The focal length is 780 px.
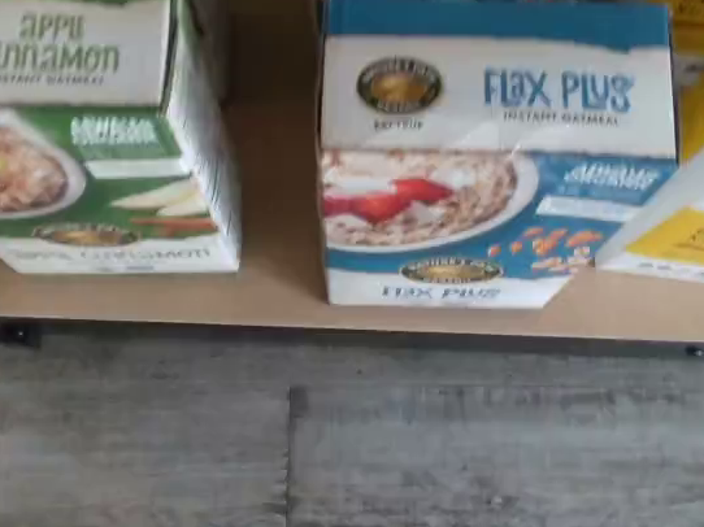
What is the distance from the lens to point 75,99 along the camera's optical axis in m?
0.272

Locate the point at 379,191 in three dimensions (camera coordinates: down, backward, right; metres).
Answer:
(-0.027, -0.297, 0.011)

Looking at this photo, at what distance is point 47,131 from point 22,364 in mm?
302

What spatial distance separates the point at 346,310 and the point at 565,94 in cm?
22.0

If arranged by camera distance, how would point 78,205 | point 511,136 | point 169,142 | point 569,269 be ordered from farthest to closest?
point 569,269, point 78,205, point 169,142, point 511,136

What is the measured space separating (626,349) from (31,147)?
39.9 cm

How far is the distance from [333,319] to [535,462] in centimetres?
17.4

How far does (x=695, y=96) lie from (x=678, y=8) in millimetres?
95

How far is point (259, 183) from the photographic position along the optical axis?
48.0 centimetres

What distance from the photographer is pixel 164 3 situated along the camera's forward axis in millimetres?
284

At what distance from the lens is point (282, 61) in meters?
0.501

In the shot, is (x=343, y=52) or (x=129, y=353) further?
(x=129, y=353)

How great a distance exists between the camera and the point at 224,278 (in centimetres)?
46.5

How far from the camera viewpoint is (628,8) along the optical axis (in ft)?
0.936

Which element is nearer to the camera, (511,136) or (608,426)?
(511,136)

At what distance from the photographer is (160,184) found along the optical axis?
0.326 metres

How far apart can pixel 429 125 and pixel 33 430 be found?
38.2cm

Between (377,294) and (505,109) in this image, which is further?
(377,294)

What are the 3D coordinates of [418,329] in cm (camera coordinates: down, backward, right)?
(3.9, -46.4, 4.0)

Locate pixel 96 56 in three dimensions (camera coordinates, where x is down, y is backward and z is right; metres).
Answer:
(-0.072, -0.277, -0.089)

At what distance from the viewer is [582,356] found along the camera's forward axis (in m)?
0.533

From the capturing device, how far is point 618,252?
0.435 m

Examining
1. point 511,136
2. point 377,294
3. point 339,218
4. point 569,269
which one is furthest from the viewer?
point 377,294
